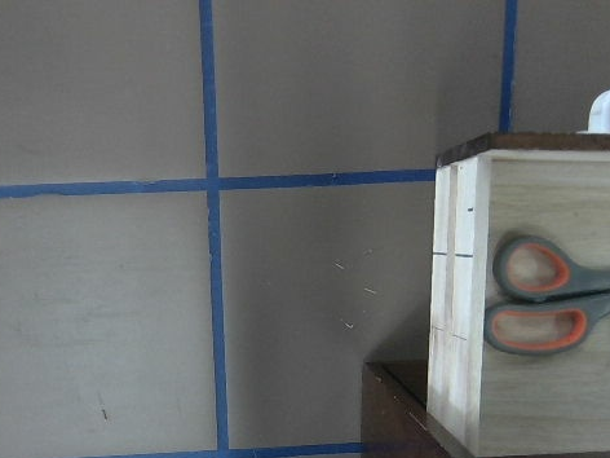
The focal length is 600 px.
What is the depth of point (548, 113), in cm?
49.3
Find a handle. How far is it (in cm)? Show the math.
Position in the image: (546, 329)
Endpoints: (558, 301), (563, 349)
Apparent size = √((563 - 558)² + (349 - 301)²) = 48 px
Physical size ≈ 3.1 cm
Depth = focal length × physical size / apparent size = 600 × 3.1 / 48 = 38.8 cm
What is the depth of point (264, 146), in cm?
49.2
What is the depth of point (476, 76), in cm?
48.7
